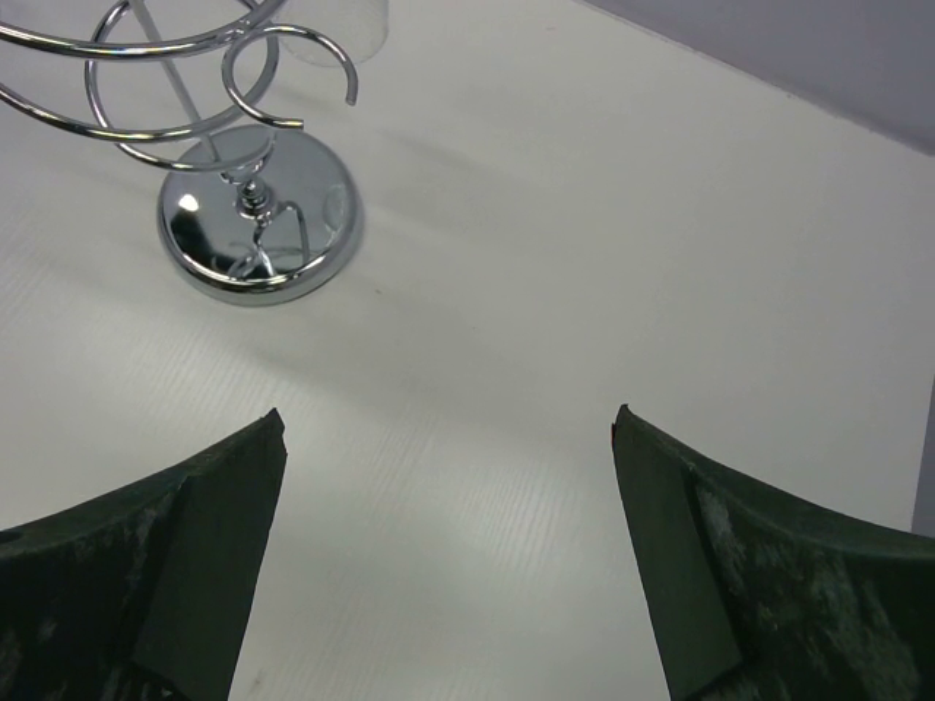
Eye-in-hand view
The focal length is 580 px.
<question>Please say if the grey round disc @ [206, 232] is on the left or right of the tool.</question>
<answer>Left</answer>
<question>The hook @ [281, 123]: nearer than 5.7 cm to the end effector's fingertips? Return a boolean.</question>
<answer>False</answer>
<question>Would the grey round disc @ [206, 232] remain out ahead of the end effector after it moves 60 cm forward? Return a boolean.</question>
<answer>False</answer>
